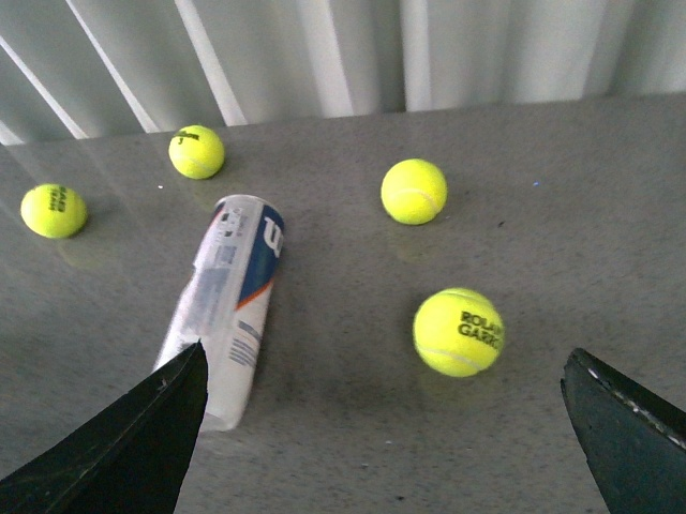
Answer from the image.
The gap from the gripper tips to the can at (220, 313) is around 26.4 centimeters.
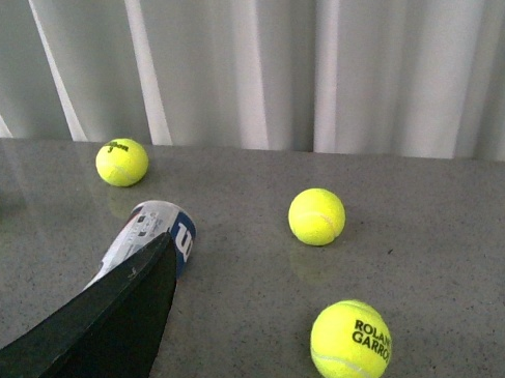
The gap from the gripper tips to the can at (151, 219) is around 36.4 centimeters.
